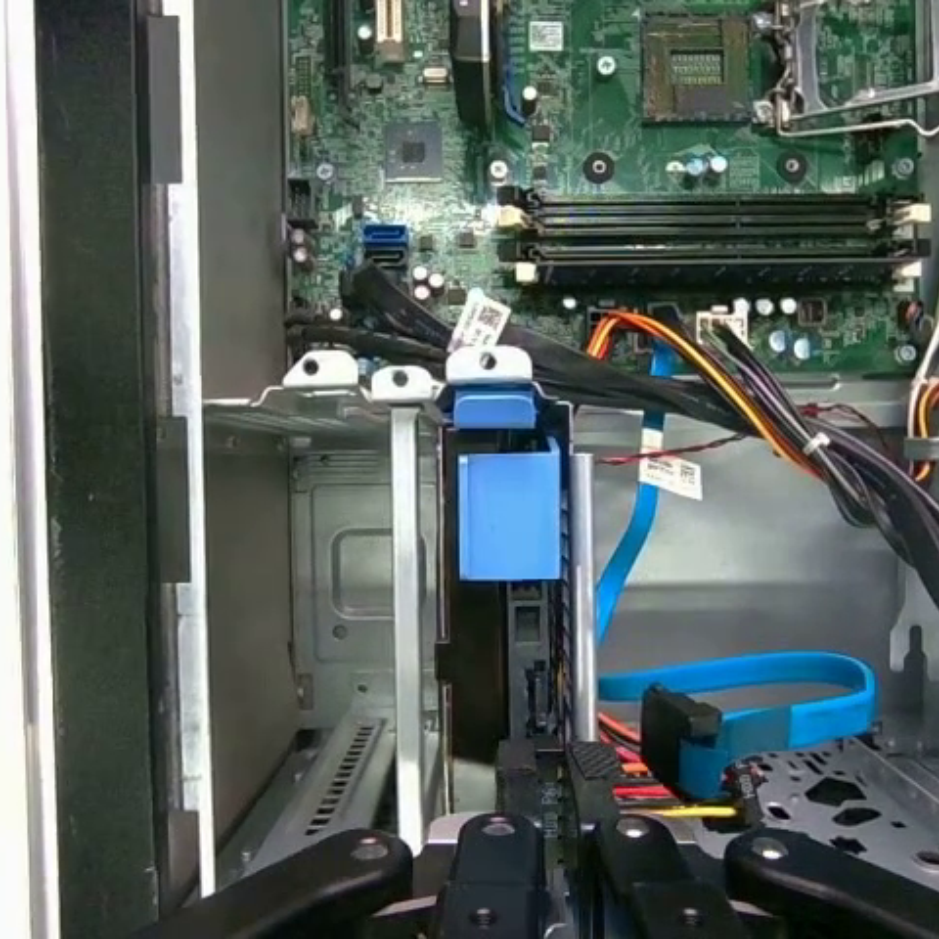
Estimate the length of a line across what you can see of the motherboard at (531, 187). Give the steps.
True size ~ 24.2 cm
Edges: (290, 187), (918, 187)
Size in the image = 918 - 290 = 628 px
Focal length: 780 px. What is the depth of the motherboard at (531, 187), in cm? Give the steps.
Depth = focal length * true size / size in the image = 780 * 24.2 / 628 = 30.1 cm
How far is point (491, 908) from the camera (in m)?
0.090
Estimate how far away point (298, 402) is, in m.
0.172
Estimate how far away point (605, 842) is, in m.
0.112
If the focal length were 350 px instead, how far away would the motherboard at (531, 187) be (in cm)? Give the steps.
Depth = focal length * true size / size in the image = 350 * 24.2 / 628 = 13.5 cm
